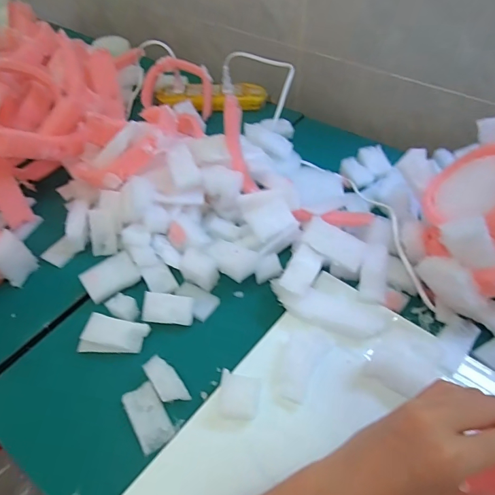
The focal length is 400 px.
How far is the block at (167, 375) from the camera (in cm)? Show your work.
Opposite edges: (155, 354), (182, 400)
Real span ≈ 4.8 cm
Apparent span = √((182 − 155)² + (400 − 354)²) = 53 px
Distance from the camera = focal length × real span ÷ apparent span = 400 × 4.8 ÷ 53 = 36.2 cm
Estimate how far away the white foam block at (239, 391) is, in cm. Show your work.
Opposite edges: (238, 374), (238, 419)
Real span ≈ 3.9 cm
Apparent span = 419 − 374 = 45 px
Distance from the camera = focal length × real span ÷ apparent span = 400 × 3.9 ÷ 45 = 34.7 cm
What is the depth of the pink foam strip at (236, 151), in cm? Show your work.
Opposite edges: (226, 94), (248, 193)
Real span ≈ 11.9 cm
Apparent span = √((248 − 226)² + (193 − 94)²) = 101 px
Distance from the camera = focal length × real span ÷ apparent span = 400 × 11.9 ÷ 101 = 47.1 cm
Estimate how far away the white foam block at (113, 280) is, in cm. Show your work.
Opposite edges: (86, 291), (135, 264)
Real span ≈ 6.1 cm
Apparent span = √((135 − 86)² + (291 − 264)²) = 56 px
Distance from the camera = focal length × real span ÷ apparent span = 400 × 6.1 ÷ 56 = 43.6 cm
